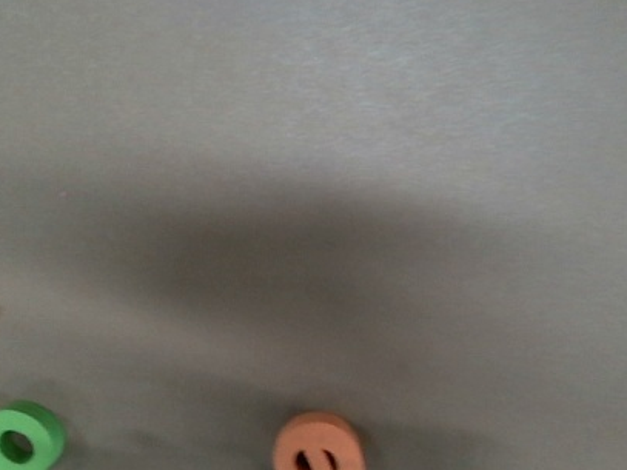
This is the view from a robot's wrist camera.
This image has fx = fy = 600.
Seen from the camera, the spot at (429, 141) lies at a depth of 17 cm.
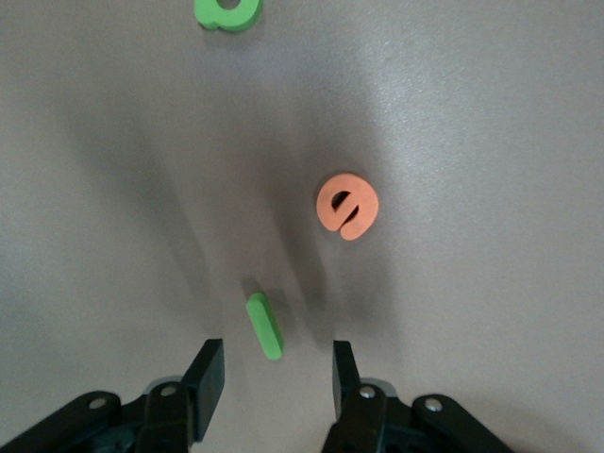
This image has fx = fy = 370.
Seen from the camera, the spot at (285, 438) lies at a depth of 19 cm.
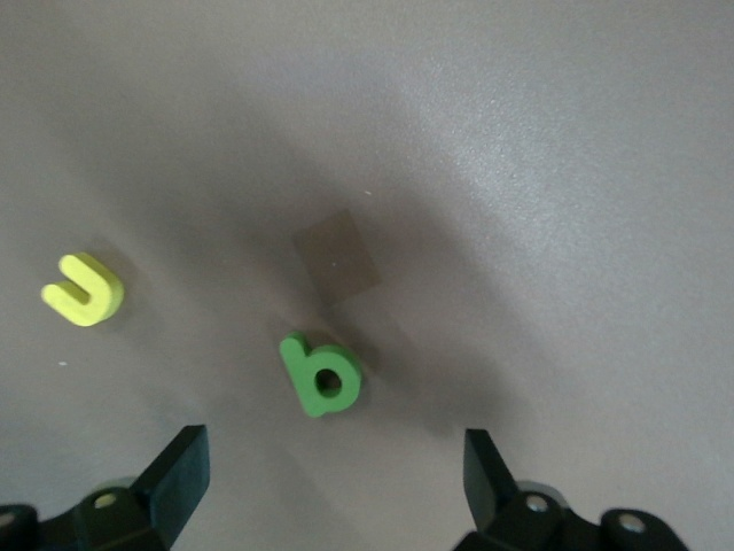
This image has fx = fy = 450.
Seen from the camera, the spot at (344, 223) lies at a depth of 16 cm.
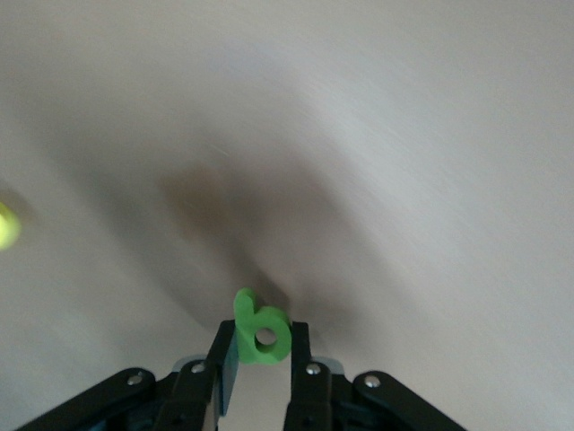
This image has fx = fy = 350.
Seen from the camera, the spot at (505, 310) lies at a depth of 16 cm.
